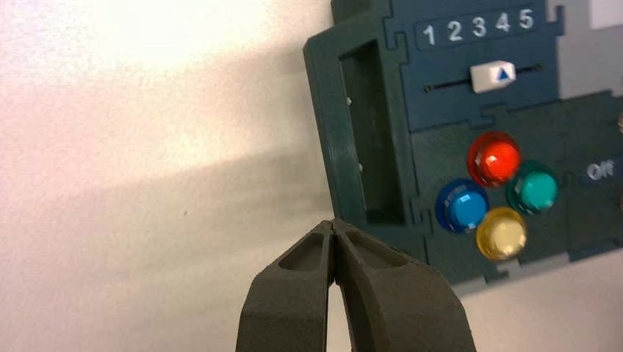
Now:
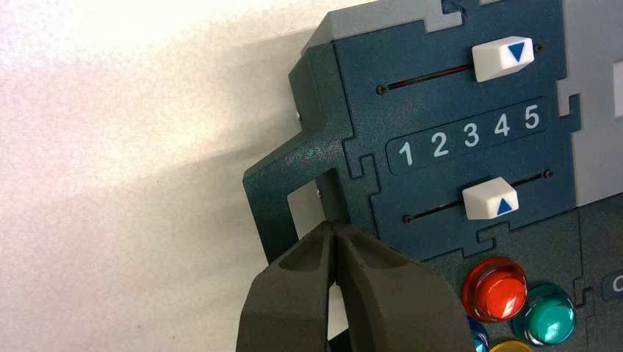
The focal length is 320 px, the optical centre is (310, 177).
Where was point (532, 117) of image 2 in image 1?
[526, 19]
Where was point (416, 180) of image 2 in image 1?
[435, 57]
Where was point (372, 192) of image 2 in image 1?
[403, 62]
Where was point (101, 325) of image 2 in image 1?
[154, 208]
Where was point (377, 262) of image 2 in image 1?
on the gripper
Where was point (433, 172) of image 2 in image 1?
[449, 53]
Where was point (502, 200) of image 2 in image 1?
[502, 69]
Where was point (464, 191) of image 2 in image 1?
[472, 67]
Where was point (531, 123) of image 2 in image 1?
[526, 24]
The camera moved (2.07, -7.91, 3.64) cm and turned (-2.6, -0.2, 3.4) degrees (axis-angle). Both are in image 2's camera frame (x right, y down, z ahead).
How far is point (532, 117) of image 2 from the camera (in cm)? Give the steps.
In image 1: (526, 19)
Lens distortion: small
Corrected for the turn = (526, 19) rotated by (2.6, 0.2, -3.4) degrees = (523, -13)
Parallax in y = -13 - 117 = -130 px
Pixels from centre = -13 - 177 = -190 px
Depth = (focal length · move down - pixels from centre · move ahead) / parallax = (320 · (-7.91) - (-190) · 3.64) / (-130) = (-2531.2 - (-691.6)) / (-130) = -1839.6 / (-130) = 14.2 cm
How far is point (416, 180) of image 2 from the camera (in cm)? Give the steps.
In image 1: (435, 57)
Lens distortion: small
Corrected for the turn = (435, 57) rotated by (2.6, 0.2, -3.4) degrees = (431, 33)
Parallax in y = 33 - 180 = -147 px
Pixels from centre = 33 - 177 = -144 px
Depth = (focal length · move down - pixels from centre · move ahead) / parallax = (320 · (-7.91) - (-144) · 3.64) / (-147) = (-2531.2 - (-524.16)) / (-147) = -2007.04 / (-147) = 13.7 cm
